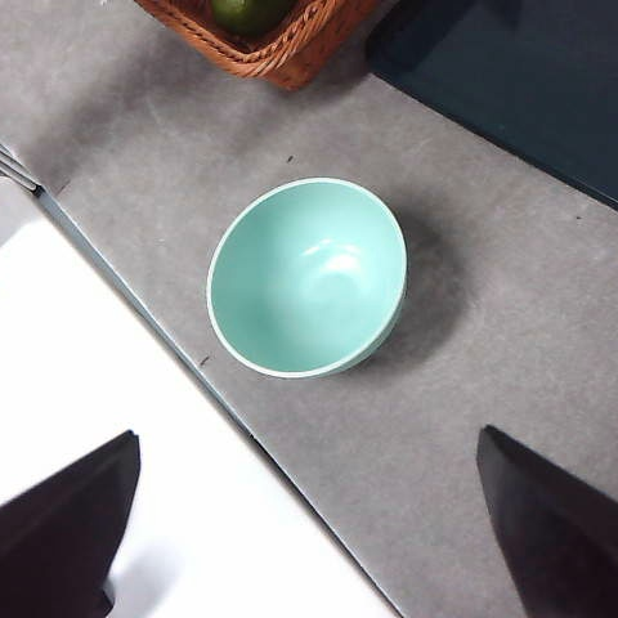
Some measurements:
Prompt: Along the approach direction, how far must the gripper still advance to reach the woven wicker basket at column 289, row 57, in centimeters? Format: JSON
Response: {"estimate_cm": 30.3}

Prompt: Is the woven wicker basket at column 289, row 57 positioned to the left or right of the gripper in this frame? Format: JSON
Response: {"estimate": "left"}

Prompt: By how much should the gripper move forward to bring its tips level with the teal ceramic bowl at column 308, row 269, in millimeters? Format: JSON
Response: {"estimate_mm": 260}

